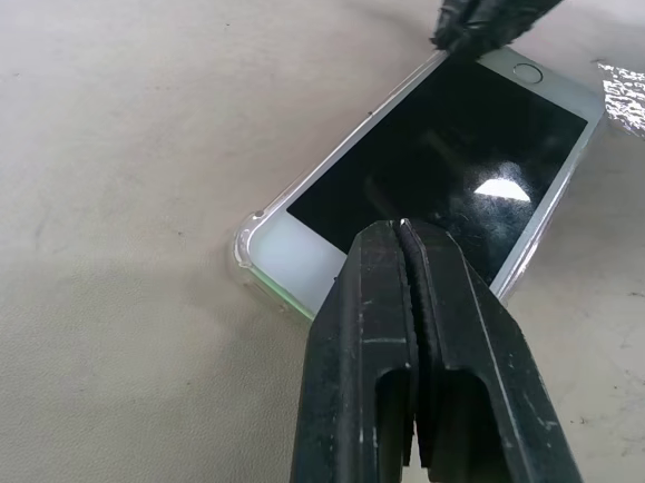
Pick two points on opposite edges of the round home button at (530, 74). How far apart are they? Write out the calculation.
Real size ≈ 1.2 cm
Opposite edges: (512, 68), (542, 78)
Size in pixels = sqrt((542 - 512)^2 + (78 - 68)^2) = 32 px
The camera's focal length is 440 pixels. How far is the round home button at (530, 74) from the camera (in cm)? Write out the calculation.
Distance from the camera = focal length * real size / size in pixels = 440 * 1.2 / 32 = 16.5 cm
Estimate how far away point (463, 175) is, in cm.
12.5
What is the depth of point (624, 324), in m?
0.109
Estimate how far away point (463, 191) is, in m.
0.122
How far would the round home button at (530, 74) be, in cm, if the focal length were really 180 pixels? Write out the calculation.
Distance from the camera = focal length * real size / size in pixels = 180 * 1.2 / 32 = 6.8 cm
